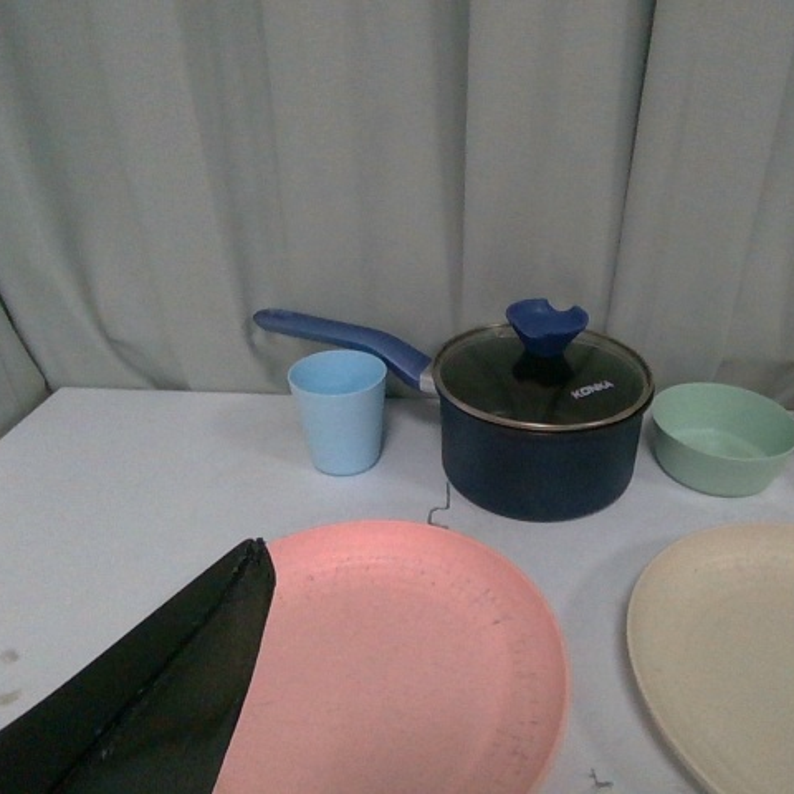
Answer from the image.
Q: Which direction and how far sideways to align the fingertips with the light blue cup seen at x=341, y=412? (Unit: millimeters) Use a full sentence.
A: The side offset from the fingertips to the light blue cup seen at x=341, y=412 works out to 104 mm to the left.
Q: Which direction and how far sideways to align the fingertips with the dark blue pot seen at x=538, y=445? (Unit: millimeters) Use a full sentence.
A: The side offset from the fingertips to the dark blue pot seen at x=538, y=445 works out to 40 mm to the right.
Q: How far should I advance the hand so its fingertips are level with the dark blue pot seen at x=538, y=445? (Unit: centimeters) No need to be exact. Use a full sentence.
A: The forward offset of the dark blue pot seen at x=538, y=445 from the gripper's fingertips along the tool axis is 30 cm.
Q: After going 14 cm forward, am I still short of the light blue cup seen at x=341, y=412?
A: Yes
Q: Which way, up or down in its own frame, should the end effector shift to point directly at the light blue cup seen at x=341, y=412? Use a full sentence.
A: In the gripper's frame, pointing straight at the light blue cup seen at x=341, y=412 requires the gripper to move down.
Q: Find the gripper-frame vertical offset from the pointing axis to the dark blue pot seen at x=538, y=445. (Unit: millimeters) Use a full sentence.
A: The up/down offset of the dark blue pot seen at x=538, y=445 from the tool axis, in the end effector's frame, is 181 mm down.
